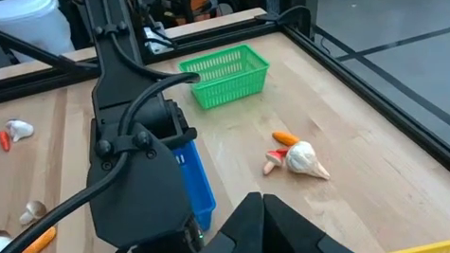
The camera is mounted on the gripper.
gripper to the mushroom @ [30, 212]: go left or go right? left
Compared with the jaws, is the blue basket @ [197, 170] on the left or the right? left
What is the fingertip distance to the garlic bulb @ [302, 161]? around 33cm
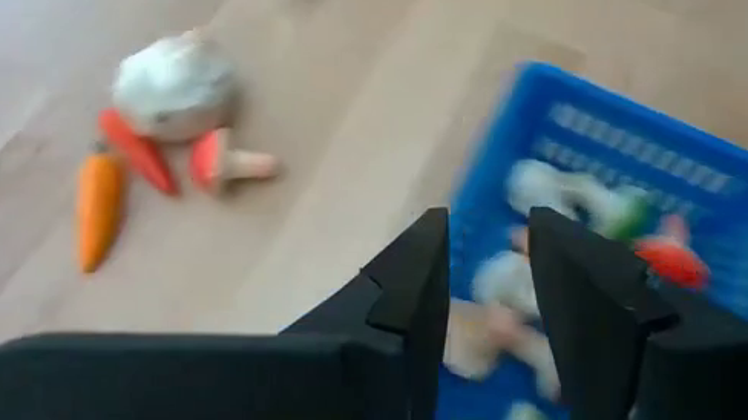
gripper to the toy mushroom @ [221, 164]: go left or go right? left
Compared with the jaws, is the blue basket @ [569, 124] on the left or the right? right
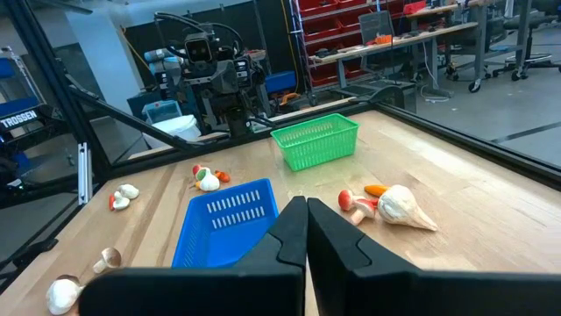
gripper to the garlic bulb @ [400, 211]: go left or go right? right
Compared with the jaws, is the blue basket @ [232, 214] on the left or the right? left
